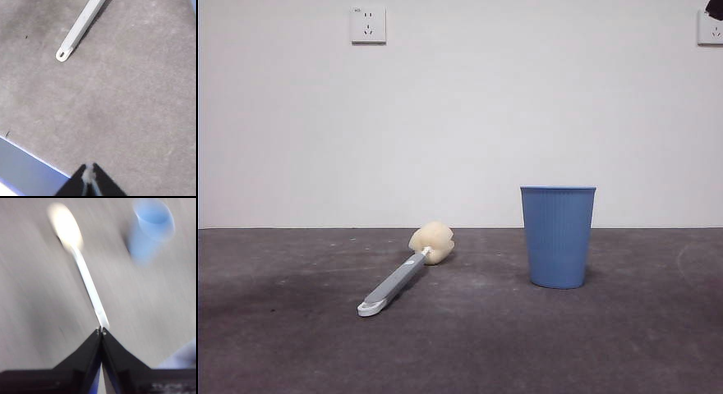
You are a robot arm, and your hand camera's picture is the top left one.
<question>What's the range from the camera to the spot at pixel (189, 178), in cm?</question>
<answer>~29.8 cm.</answer>
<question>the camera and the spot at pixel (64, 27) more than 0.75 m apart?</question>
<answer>No.</answer>
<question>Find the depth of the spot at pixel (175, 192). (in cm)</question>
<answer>~29.7 cm.</answer>
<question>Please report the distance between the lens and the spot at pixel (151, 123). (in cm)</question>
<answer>~33.4 cm.</answer>
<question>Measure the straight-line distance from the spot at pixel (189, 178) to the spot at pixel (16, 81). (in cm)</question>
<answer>~27.6 cm.</answer>
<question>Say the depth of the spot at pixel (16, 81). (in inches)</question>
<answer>~17.0 in.</answer>
